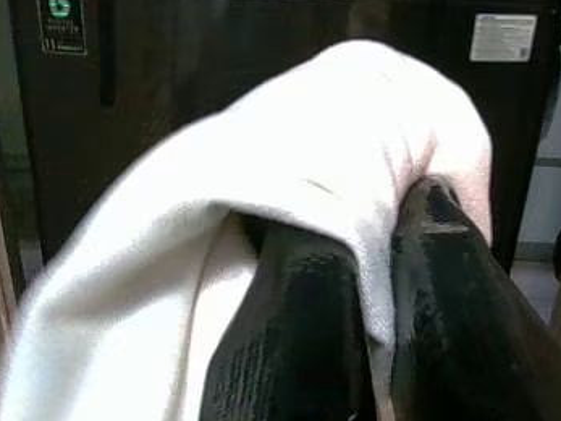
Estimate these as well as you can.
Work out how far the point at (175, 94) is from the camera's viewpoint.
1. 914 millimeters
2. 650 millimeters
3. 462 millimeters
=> 2
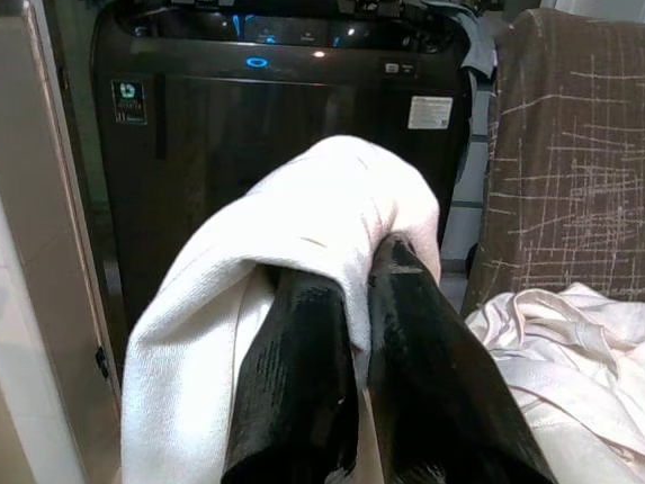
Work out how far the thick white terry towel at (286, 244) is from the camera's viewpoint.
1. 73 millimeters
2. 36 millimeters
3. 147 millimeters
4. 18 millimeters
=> 1
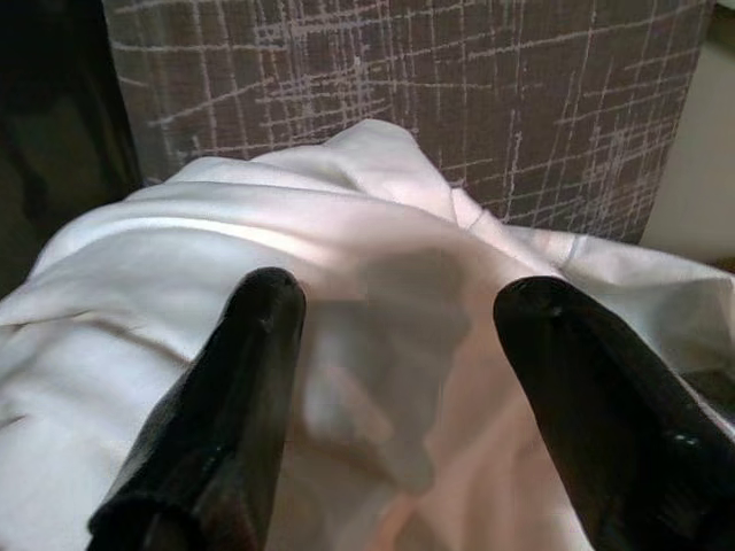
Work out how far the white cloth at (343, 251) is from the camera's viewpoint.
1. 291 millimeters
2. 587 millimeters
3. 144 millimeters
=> 3
